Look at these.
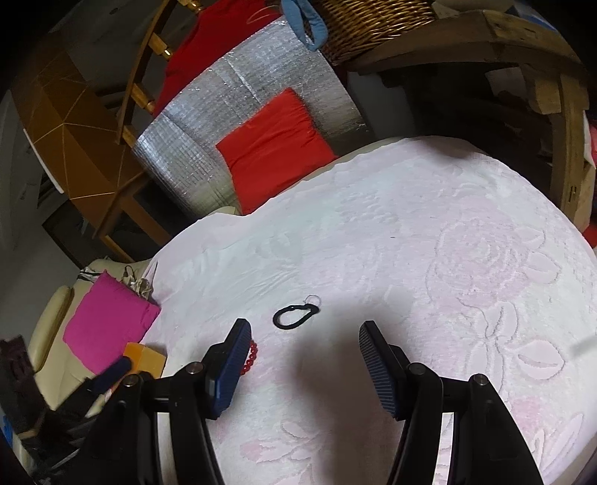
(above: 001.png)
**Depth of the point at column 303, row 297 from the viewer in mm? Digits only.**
314

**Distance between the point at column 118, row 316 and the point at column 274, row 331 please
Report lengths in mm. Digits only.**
684

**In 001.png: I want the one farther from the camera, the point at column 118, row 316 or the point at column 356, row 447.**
point at column 118, row 316

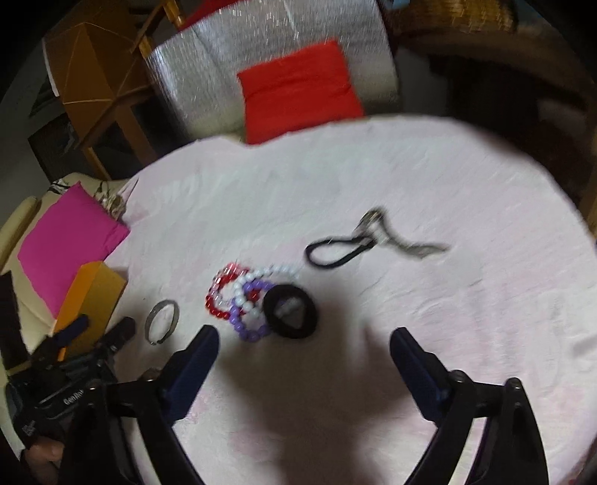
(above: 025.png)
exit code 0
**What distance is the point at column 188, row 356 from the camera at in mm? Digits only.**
82

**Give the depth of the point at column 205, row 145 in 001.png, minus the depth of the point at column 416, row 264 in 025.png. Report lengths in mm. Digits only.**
693

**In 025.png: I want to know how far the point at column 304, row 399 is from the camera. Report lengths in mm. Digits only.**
145

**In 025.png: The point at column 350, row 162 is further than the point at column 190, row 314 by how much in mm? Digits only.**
107

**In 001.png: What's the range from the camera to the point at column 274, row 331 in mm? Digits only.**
302

